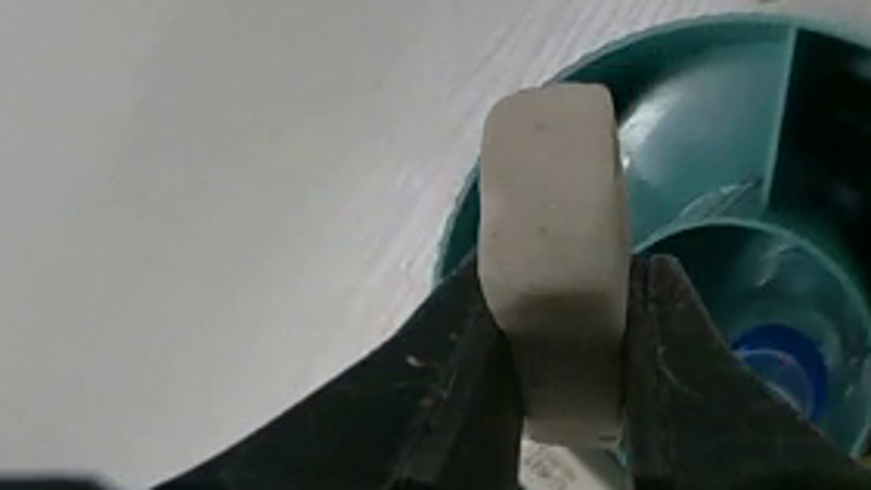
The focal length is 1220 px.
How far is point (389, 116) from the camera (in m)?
0.392
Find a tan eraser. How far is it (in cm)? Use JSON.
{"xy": [550, 165], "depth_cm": 12.4}
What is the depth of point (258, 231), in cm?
40.2
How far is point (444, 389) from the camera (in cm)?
9.8
